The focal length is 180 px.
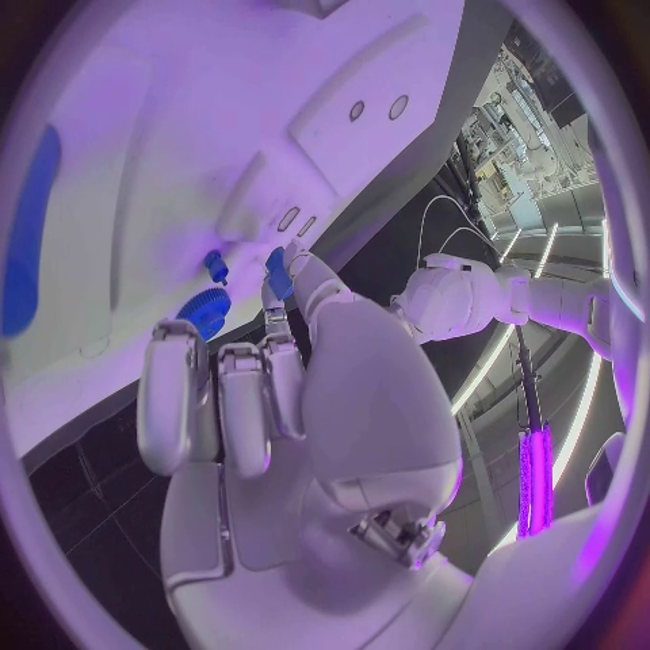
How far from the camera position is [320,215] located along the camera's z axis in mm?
186

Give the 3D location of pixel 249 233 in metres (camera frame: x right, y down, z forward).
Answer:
(-0.051, -0.054, 0.124)

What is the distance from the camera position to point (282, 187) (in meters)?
0.111

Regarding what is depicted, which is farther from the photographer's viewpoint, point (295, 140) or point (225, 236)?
point (225, 236)

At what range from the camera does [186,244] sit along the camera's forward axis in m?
0.091

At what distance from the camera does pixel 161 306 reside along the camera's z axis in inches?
4.30

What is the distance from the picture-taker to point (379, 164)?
17.4 centimetres

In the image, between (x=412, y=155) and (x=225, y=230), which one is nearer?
(x=225, y=230)

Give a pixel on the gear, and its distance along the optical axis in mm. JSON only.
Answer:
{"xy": [205, 312], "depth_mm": 147}

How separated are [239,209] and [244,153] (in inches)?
1.14

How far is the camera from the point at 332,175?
0.134 m

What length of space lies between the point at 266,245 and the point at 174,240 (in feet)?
0.318

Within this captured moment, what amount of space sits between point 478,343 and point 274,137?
5.096 ft

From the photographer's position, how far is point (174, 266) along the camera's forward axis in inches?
3.72

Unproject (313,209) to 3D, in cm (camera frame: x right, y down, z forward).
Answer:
(-0.5, -8.9, 16.3)

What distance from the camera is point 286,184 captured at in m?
0.112

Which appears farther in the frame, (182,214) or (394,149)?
(394,149)

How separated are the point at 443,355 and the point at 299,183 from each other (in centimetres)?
125.0

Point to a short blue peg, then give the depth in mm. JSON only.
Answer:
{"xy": [215, 264], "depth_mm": 118}
